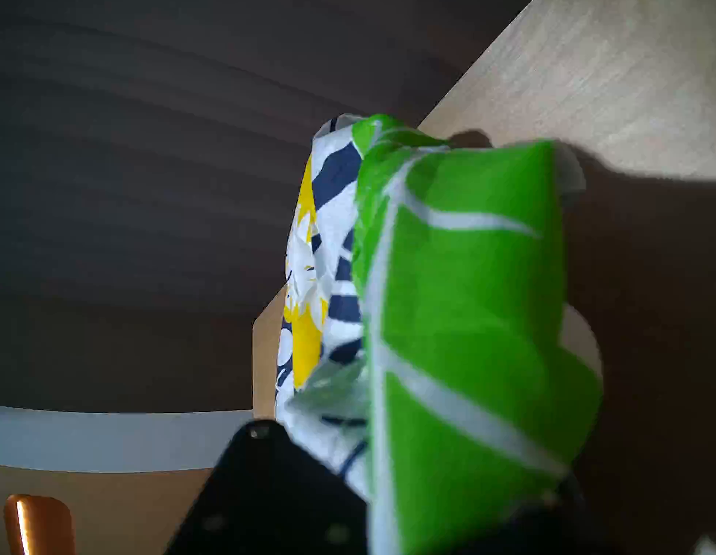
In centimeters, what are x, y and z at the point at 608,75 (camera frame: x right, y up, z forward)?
(10.1, 8.2, 12.2)

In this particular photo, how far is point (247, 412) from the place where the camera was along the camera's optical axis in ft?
4.606

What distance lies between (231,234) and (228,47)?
737 mm

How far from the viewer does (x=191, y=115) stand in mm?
819

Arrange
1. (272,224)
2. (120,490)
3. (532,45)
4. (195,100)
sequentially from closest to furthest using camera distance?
(532,45) < (195,100) < (272,224) < (120,490)

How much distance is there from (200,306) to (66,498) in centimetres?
113.3

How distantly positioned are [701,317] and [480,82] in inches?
6.45

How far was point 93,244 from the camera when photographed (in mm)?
1280

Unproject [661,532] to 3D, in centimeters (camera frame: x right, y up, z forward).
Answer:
(10.1, -8.8, 9.1)

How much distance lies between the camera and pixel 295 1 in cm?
60.1

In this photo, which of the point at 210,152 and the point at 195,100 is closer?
the point at 195,100

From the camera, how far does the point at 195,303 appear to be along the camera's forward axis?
6.174 feet

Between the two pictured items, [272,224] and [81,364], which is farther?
[81,364]

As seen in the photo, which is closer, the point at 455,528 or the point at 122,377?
the point at 455,528

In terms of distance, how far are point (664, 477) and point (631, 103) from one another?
136 mm

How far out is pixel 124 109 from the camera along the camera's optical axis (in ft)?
2.540

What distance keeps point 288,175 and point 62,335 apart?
1580 mm

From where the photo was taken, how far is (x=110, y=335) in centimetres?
179.9

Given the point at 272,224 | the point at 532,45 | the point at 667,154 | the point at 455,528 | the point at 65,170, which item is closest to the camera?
the point at 455,528

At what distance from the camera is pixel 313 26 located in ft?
2.134

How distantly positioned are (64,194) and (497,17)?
1280 millimetres

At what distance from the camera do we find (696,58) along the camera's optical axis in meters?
0.090

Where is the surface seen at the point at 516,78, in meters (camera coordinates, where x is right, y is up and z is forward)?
(0.080, 0.102, 0.165)
